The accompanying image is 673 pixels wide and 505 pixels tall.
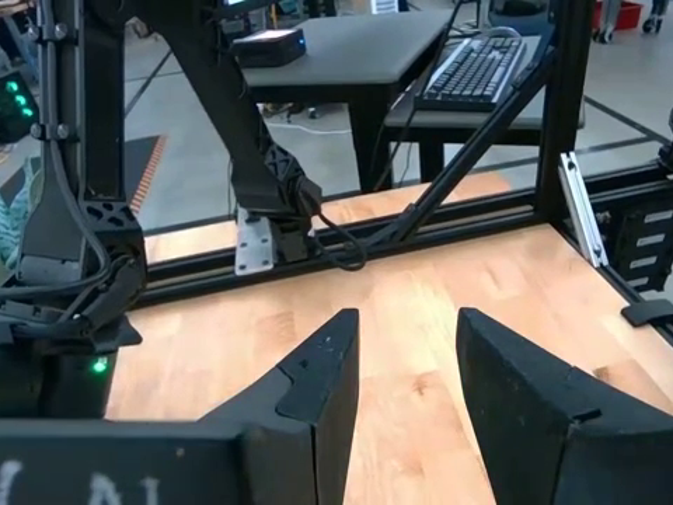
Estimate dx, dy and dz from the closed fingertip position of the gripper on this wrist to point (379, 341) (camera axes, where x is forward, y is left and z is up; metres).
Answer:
(0.392, -0.030, -0.078)

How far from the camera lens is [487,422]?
8.4 centimetres

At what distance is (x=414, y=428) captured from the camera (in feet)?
1.34

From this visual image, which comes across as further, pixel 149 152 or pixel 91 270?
pixel 149 152

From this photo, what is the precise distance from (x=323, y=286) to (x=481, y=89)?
0.52 metres

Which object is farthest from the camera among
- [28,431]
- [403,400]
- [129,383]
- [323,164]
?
[323,164]

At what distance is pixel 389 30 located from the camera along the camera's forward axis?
1126mm

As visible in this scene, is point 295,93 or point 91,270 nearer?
point 91,270

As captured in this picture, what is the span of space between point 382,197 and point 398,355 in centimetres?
33.9

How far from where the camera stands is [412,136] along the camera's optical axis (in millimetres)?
856

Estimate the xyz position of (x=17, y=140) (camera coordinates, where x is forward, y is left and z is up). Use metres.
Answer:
(4.067, 2.722, 0.955)

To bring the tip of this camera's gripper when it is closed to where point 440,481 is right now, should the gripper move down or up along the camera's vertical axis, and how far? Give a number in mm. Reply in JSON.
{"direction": "down", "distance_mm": 169}

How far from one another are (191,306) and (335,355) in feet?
1.82

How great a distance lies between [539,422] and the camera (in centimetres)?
6.4

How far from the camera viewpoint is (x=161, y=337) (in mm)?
560

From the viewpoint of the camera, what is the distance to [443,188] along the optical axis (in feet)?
1.91

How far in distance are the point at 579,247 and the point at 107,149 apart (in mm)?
542

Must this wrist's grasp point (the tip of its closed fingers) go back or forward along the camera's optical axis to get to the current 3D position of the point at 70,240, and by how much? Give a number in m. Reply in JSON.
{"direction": "forward", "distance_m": 0.205}

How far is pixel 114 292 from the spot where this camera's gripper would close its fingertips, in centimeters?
26.6

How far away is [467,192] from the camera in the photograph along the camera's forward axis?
71.0 centimetres

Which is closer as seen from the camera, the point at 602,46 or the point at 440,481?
the point at 440,481

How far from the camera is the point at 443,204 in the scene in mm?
689

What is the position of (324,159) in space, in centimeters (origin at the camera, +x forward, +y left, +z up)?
(288.3, 6.9, 58.7)

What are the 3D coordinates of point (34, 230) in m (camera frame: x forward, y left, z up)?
(0.316, 0.201, 0.014)

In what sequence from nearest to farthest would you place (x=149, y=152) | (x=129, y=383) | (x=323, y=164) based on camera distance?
1. (x=129, y=383)
2. (x=323, y=164)
3. (x=149, y=152)

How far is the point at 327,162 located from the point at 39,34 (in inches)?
101.98

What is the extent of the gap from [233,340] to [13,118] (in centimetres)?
457.5
